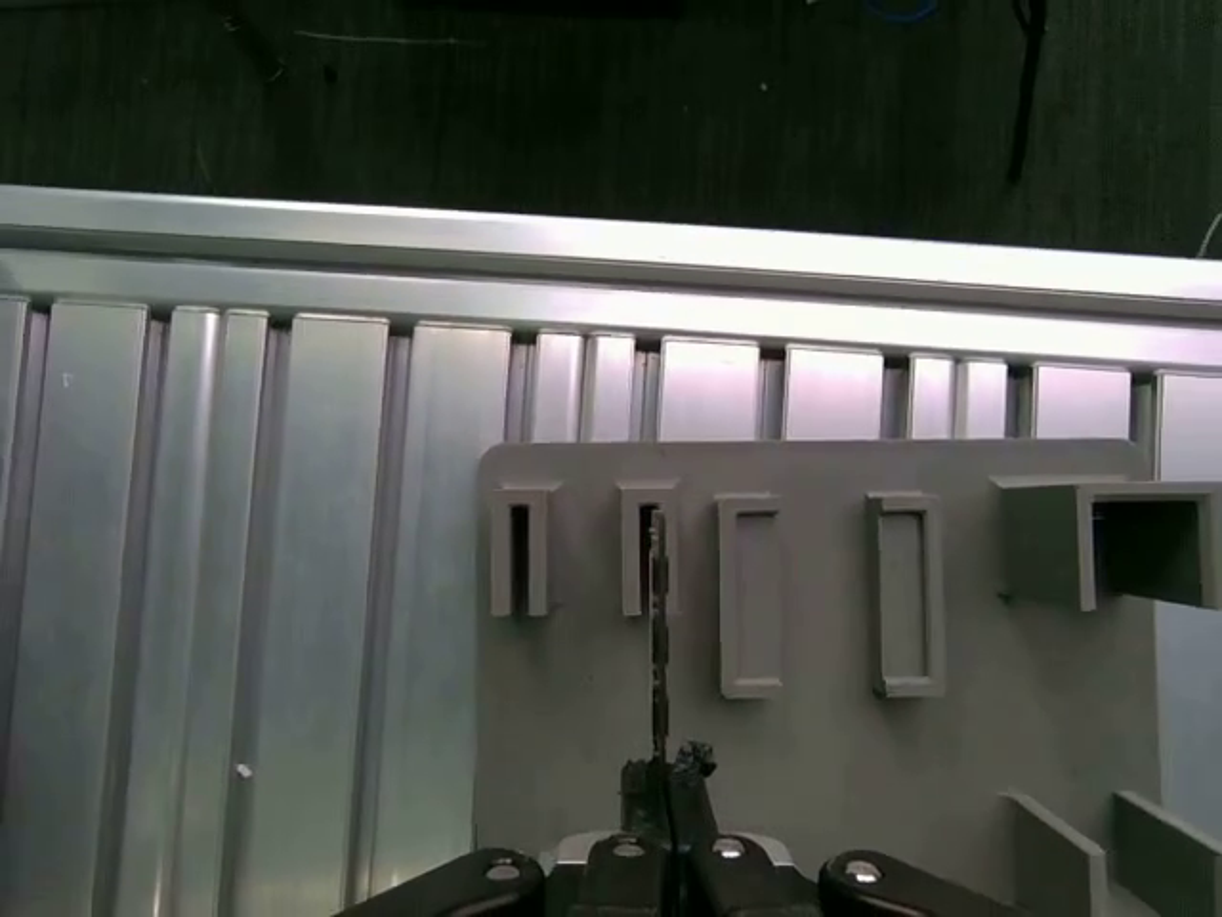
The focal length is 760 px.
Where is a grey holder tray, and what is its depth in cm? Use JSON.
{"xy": [892, 669], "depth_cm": 21.9}
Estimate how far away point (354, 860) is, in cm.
23.4
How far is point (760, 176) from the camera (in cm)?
103.3
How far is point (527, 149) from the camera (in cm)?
104.2
